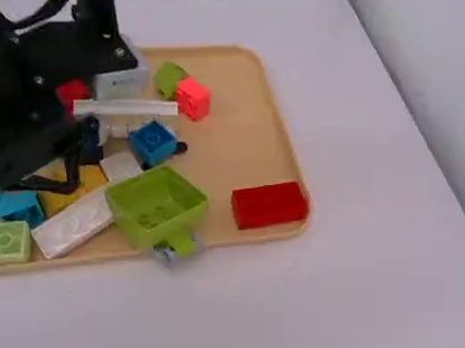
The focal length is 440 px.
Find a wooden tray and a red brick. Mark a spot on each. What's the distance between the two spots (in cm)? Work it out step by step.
Wooden tray: at (267, 114), depth ≈ 48.8 cm
Red brick: at (269, 205), depth ≈ 39.8 cm
Difference across the image ≈ 10.7 cm
Depth difference = 48.8 − 39.8 = 9.0 cm
Distance = √(difference across the image² + depth difference²) = √(10.7² + 9.0²) = 14.0 cm
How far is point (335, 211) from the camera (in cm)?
43.5
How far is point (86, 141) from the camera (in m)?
0.401
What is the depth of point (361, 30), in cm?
60.0
